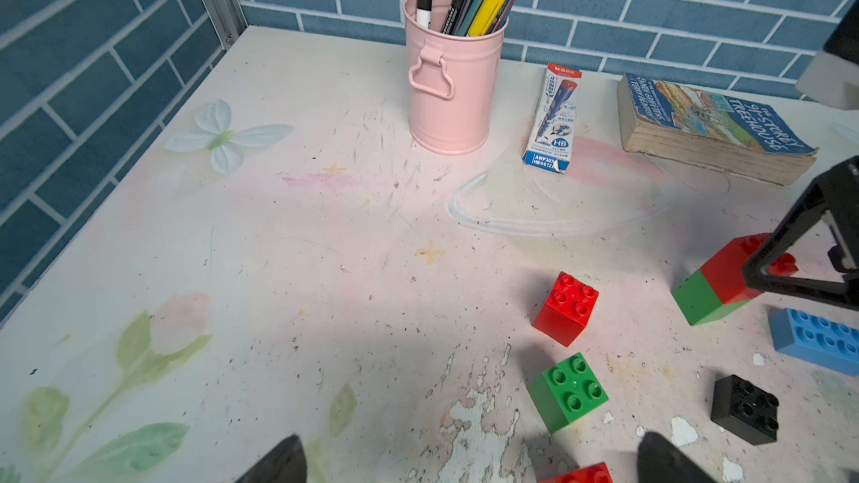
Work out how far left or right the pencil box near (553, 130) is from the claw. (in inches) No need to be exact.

right 4 in

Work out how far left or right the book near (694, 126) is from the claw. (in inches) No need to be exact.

right 10 in

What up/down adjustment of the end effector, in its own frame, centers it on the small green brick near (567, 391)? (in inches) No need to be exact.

down 3 in

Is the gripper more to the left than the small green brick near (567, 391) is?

yes

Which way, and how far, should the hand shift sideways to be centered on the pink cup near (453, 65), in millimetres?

left 16 mm

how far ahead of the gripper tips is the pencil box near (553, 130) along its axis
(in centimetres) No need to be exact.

~35 cm

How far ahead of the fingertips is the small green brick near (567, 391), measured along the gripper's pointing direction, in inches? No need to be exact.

~4 in

